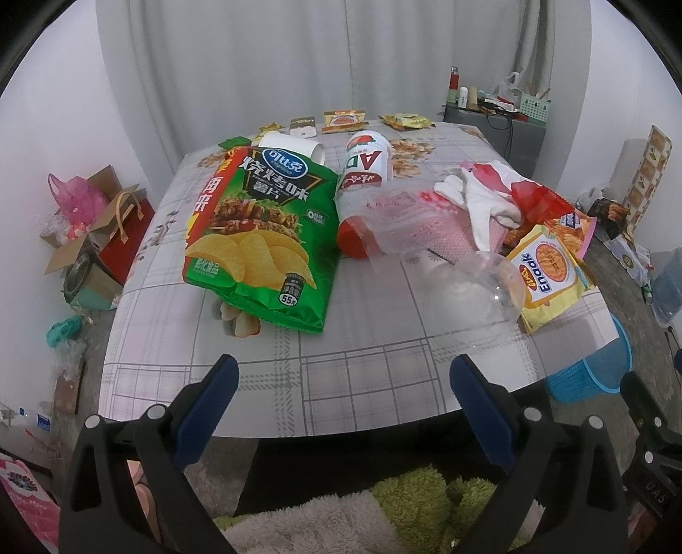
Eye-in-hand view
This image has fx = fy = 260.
Ranking pixel <400, 340> and pixel <411, 190> by distance from the camera, which comes out farther?
Answer: pixel <411, 190>
i need the depth for pixel <484, 353>
Answer: 18.0 centimetres
Which one's further back, pixel <365, 328> or pixel <322, 131>?
Answer: pixel <322, 131>
Guess how far pixel <388, 105> is from the lens.
Answer: 87.8 centimetres
depth from camera for pixel <562, 220>
Answer: 21.0 centimetres
